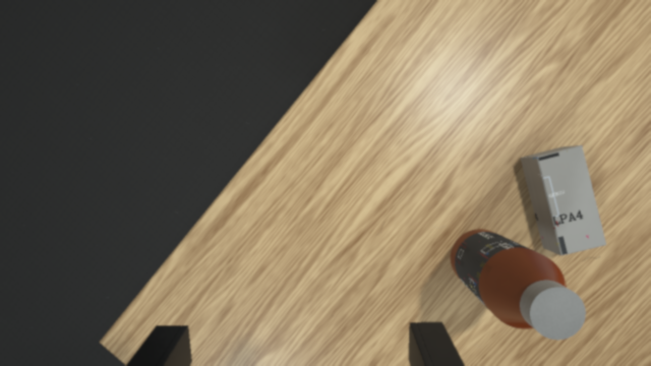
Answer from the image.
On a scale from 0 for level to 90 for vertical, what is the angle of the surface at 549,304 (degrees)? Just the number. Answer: 0
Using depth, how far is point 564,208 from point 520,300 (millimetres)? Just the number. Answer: 117
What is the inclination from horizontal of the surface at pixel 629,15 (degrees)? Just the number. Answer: 0
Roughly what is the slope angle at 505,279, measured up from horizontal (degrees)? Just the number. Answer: 63
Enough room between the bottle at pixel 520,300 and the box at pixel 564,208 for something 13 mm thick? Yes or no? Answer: Yes
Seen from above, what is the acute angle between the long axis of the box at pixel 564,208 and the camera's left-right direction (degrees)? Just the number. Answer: 75
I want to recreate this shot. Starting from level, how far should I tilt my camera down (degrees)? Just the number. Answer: 85
